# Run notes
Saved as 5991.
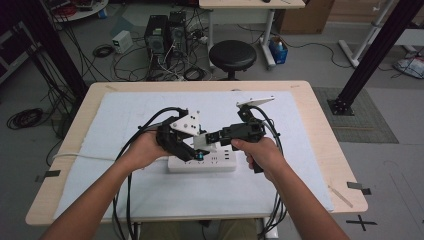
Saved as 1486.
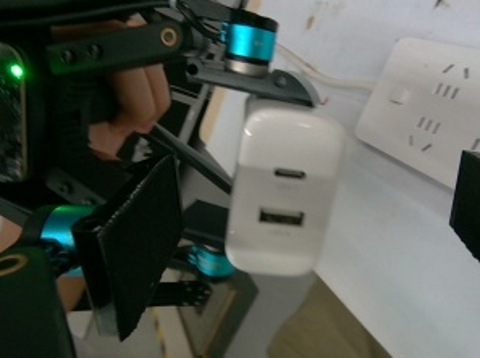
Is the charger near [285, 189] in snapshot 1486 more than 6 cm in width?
nope
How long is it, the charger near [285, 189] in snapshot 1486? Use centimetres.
about 4.7 cm
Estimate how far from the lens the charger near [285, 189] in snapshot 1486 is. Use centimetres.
about 9.2 cm
